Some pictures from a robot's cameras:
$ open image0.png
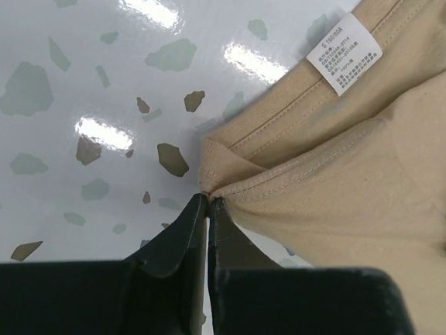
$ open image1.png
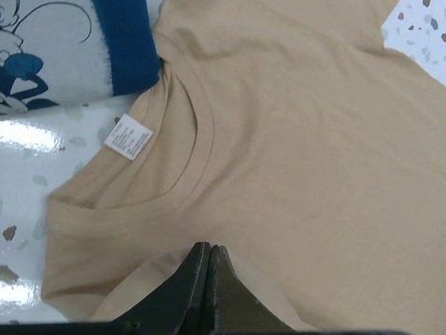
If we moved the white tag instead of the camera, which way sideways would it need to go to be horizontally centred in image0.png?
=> left
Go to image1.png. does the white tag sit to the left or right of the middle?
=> left
